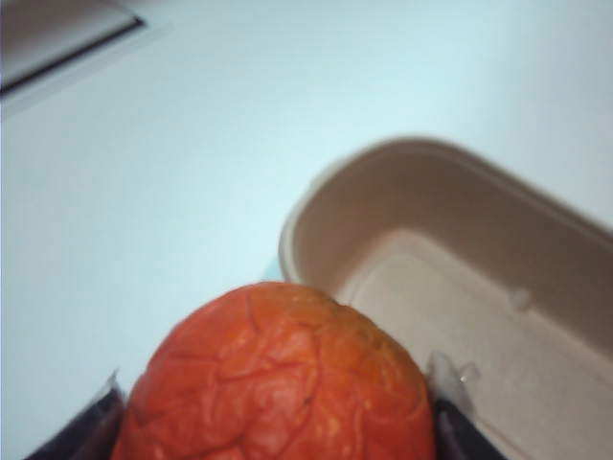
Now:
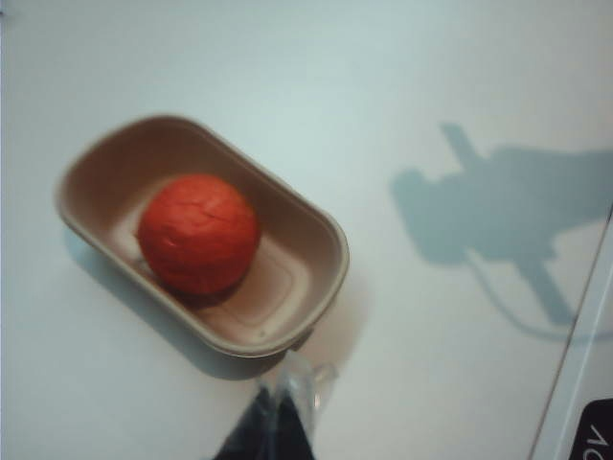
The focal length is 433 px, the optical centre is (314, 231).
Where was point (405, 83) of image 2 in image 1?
out of view
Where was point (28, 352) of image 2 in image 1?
out of view
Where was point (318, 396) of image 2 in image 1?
out of view
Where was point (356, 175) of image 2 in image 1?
out of view
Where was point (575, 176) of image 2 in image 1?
out of view
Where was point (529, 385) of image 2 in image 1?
out of view
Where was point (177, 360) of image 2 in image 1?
out of view
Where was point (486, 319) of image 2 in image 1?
out of view
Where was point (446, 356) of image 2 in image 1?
out of view
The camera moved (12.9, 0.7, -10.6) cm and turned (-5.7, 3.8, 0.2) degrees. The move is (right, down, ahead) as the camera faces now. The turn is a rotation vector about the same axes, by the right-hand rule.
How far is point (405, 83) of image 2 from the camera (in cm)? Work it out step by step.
In image 1: out of view, so can't triangulate
Depth ≈ 42.7 cm
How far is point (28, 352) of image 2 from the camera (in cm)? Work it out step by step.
In image 1: out of view, so can't triangulate
Depth ≈ 26.7 cm
